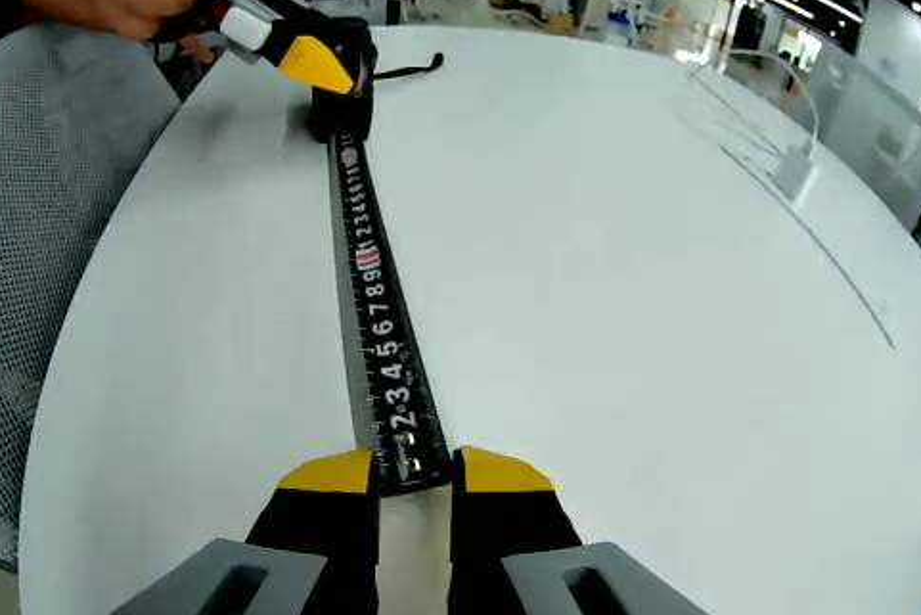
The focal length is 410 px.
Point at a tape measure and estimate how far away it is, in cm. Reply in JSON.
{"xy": [404, 430], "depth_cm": 12.0}
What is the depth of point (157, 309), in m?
0.165
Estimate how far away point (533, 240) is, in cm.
21.5
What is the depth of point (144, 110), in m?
0.309
